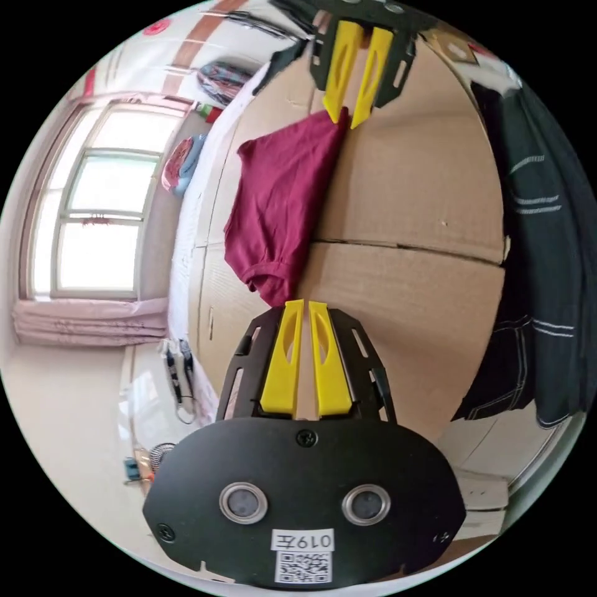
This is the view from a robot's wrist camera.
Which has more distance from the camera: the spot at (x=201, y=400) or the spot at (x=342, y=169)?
spot at (x=201, y=400)
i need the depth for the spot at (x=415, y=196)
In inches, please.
5.7
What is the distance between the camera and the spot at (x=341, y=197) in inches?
8.3
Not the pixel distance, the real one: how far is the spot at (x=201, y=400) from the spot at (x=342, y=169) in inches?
45.0
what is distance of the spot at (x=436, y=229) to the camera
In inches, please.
5.3
